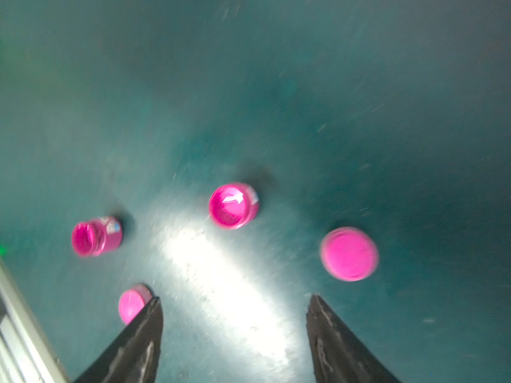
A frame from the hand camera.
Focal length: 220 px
Measured left/right from the fingertips, the pink lid at pixel 349,251 sits 0.08 m to the right.
Moving straight along its axis, the tool tip reaches the level of the pink lid at pixel 349,251 after 0.06 m.
